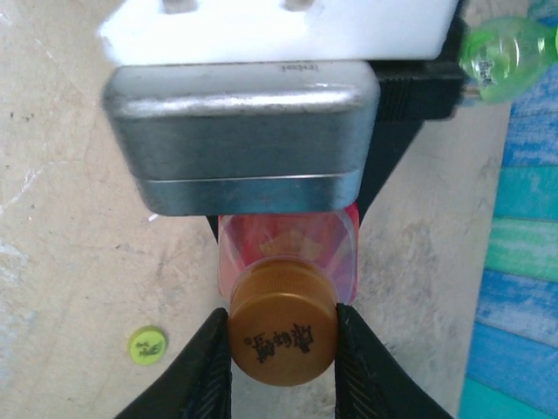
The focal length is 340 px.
**Question:** fingers to the ribbed orange cap at (283, 337) how far
Answer in cm.
**Answer:** About 1.0 centimeters.

